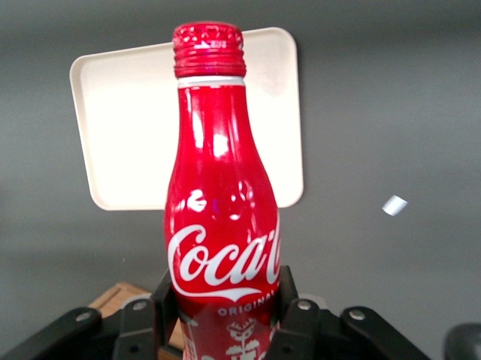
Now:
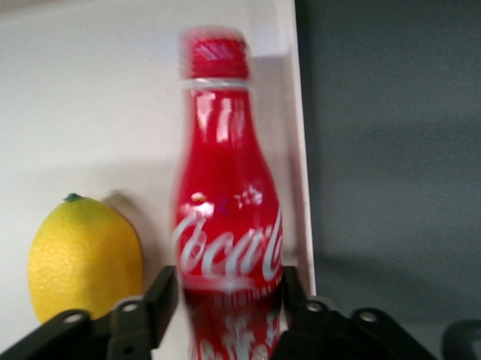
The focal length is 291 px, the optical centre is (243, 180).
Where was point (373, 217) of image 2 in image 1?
[318, 128]
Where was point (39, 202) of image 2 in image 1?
hidden
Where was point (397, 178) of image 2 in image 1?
[326, 113]
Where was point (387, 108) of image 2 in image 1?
[322, 87]
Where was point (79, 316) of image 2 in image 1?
on the gripper
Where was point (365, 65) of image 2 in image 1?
[315, 72]
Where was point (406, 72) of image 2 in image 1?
[329, 75]
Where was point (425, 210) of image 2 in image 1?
[336, 125]
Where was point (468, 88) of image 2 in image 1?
[349, 81]
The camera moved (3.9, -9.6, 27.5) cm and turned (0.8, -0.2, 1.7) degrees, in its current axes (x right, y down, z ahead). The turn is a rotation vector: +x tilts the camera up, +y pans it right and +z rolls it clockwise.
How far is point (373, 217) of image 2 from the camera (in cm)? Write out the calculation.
Same point in image 1: (318, 128)
Lens distortion: small
Without the rotation = (318, 128) rotated by (-0.8, 0.2, -1.7) degrees = (317, 130)
Disparity in y = 130 - 217 = -87 px
Pixels from centre = 130 - 180 = -50 px
Depth = (focal length * move down - pixels from centre * move ahead) / disparity = (291 * (-9.6) - (-50) * 27.5) / (-87) = (-2793.6 - (-1375)) / (-87) = -1418.6 / (-87) = 16.3 cm
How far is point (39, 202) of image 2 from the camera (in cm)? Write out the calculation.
Same point in image 1: hidden, so can't triangulate
Depth by eye: about 19.9 cm
